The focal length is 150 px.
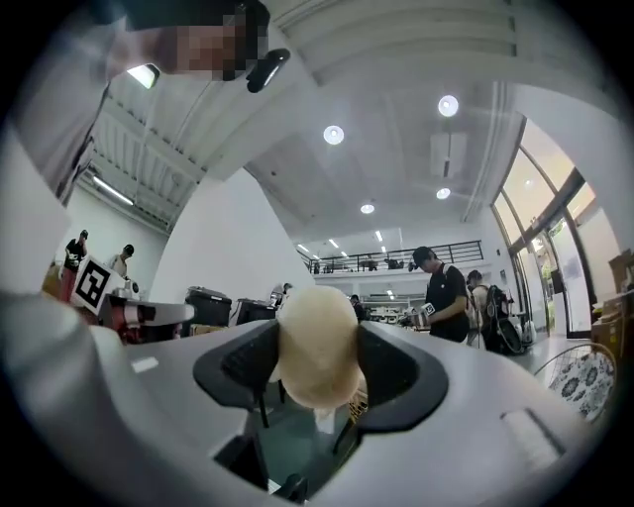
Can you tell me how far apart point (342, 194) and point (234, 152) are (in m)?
5.314

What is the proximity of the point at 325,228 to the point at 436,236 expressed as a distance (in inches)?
213.49

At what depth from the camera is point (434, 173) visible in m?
3.898

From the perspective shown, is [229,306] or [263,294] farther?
[263,294]

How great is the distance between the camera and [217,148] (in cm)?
139.2

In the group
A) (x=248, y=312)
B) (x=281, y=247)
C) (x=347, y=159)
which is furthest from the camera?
(x=347, y=159)

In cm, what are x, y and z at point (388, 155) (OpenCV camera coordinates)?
(226.6, -313.4, 418.8)

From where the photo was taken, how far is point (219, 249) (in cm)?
215.2

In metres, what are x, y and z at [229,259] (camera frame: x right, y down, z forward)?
(-1.567, 0.161, 2.335)

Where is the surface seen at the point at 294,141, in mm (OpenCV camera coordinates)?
(-846, -3636, 4256)

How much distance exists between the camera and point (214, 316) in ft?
4.907

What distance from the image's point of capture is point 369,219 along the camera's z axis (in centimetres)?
699.5

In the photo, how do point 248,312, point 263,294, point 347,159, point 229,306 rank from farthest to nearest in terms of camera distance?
point 347,159 → point 263,294 → point 248,312 → point 229,306

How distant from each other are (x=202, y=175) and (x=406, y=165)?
5691mm

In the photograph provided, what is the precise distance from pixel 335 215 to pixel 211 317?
6.710 meters

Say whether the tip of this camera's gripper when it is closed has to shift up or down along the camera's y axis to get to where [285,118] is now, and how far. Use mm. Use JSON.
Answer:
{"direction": "up", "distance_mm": 1165}

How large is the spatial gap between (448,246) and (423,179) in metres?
2.689

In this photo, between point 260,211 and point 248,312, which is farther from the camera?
point 260,211

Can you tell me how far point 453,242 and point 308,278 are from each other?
582.0 cm

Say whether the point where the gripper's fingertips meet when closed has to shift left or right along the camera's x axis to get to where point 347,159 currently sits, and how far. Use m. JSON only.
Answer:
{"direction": "right", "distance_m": 0.939}

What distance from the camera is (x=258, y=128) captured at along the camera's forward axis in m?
1.112

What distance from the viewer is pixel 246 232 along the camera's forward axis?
109.87 inches

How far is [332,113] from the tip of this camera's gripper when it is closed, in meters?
1.381

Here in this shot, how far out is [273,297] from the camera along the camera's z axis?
3.279 metres

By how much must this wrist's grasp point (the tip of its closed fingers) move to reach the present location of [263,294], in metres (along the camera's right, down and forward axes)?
(-1.222, 0.894, 2.909)

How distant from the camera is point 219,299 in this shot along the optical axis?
61.28 inches

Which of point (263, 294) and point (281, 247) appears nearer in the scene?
point (263, 294)
